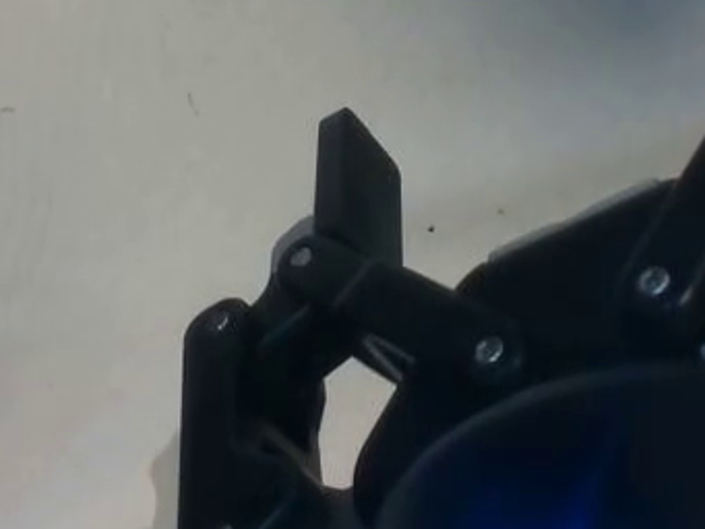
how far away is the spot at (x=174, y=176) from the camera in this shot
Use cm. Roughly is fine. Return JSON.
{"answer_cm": 55}
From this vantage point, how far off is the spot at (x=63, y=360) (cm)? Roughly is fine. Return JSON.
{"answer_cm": 57}
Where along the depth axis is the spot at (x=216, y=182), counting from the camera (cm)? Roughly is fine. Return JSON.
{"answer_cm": 55}
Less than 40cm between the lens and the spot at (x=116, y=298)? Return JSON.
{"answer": false}
